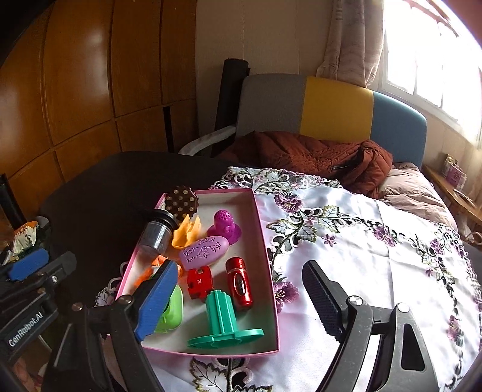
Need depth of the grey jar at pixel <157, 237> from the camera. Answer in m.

0.249m

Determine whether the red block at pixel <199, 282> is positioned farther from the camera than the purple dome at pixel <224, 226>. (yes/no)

no

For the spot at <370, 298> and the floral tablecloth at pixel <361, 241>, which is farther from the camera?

the floral tablecloth at pixel <361, 241>

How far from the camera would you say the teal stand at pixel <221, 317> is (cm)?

16.1cm

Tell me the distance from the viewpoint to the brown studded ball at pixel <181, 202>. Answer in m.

0.322m

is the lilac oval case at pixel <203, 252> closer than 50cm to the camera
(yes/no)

yes

